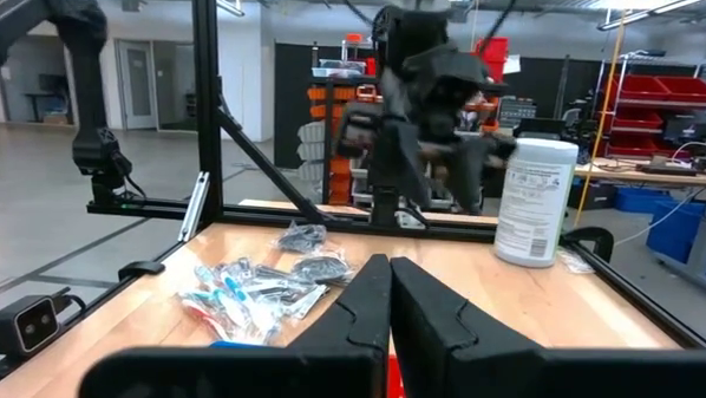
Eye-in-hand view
measured depth of the spot at (649, 143): 357 cm
Distance (the spot at (649, 143), the spot at (87, 92)): 436 cm
camera proximity the spot at (118, 227) vs the spot at (248, 96): the spot at (118, 227)
the spot at (556, 317) / the spot at (248, 96) distance: 521 cm
deeper of the spot at (556, 317) and the spot at (87, 92): the spot at (87, 92)
line length the spot at (118, 227) to the spot at (129, 99): 301 cm
